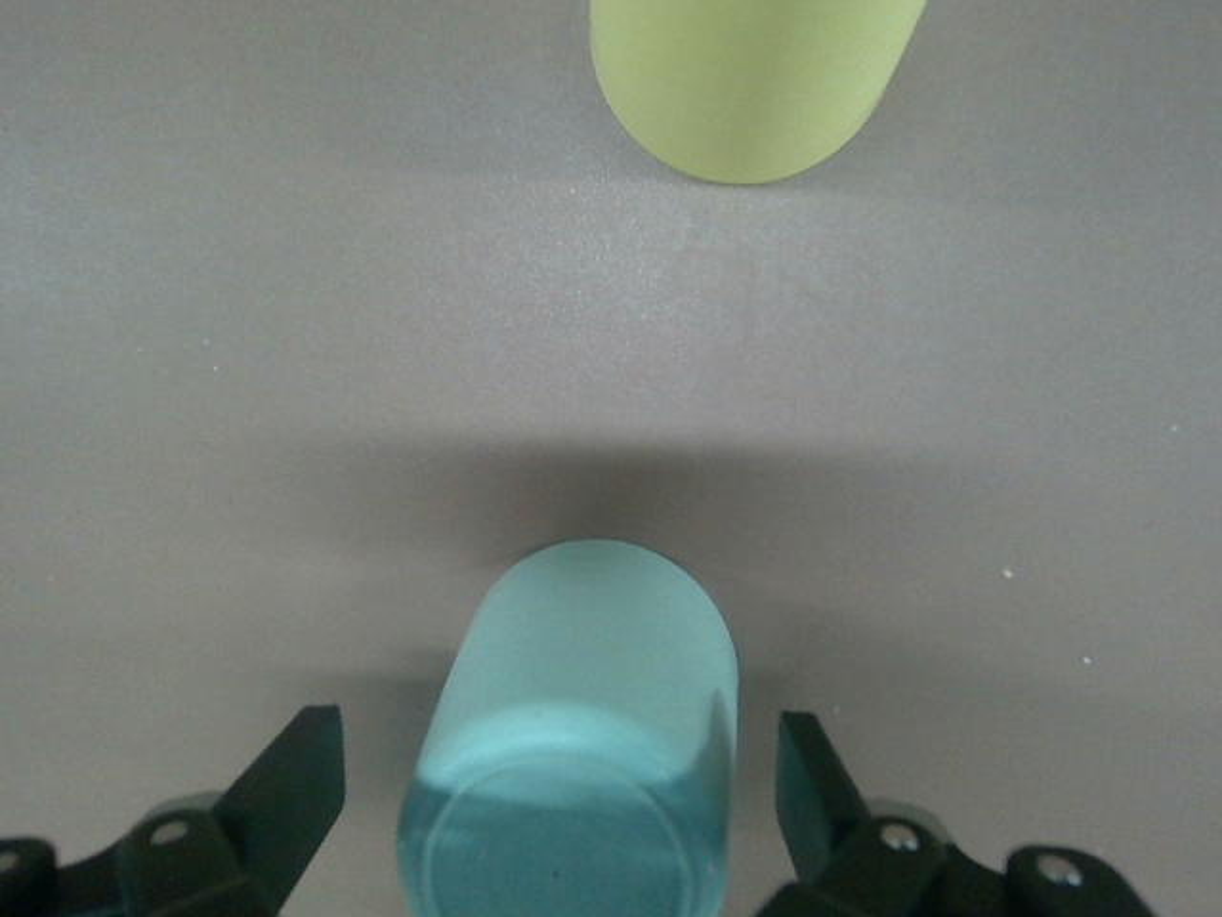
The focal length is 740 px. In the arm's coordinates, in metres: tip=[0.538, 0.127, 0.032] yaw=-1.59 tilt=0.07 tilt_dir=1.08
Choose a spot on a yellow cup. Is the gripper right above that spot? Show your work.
Yellow cup: at (755, 75)
Going straight down, the gripper lands at: (567, 730)
Offset right in the picture ≈ 0.039 m
Offset up in the picture ≈ 0.133 m
Picture right, in the arm's axes = (cos(yaw), sin(yaw)) = (cos(-1.59), sin(-1.59)) = (-0.019, -1.000)
Picture up, in the arm's axes = (-sin(yaw), cos(yaw)) = (1.000, -0.019)
Move = offset right · picture right + offset up · picture up = 0.039 · (-0.019, -1.000) + 0.133 · (1.000, -0.019) = (0.132, -0.042) m
Target = tip + move = (0.538, 0.127) + (0.132, -0.042) = (0.670, 0.085) m
Length of the move = √(0.132² + (-0.042)²) = 0.139 m
Lined up (within 0.02 m)? 0.139 ≥ 0.02, so no
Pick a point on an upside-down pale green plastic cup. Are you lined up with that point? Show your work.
Upside-down pale green plastic cup: at (571, 747)
Going straight down, the gripper lands at: (567, 730)
Offset right in the picture ≈ 0.007 m
Offset up in the picture ≈ 0.018 m (measured in the arm's xy plane; from this camera angle, the point appears below the landing spot)
Picture right, in the arm's axes = (cos(yaw), sin(yaw)) = (cos(-1.59), sin(-1.59)) = (-0.019, -1.000)
Picture up, in the arm's axes = (-sin(yaw), cos(yaw)) = (1.000, -0.019)
Move = offset right · picture right + offset up · picture up = 0.007 · (-0.019, -1.000) + 0.018 · (1.000, -0.019) = (0.018, -0.007) m
Target = tip + move = (0.538, 0.127) + (0.018, -0.007) = (0.556, 0.120) m
Length of the move = √(0.018² + (-0.007)²) = 0.019 m
Lined up (within 0.02 m)? 0.019 < 0.02, so yes
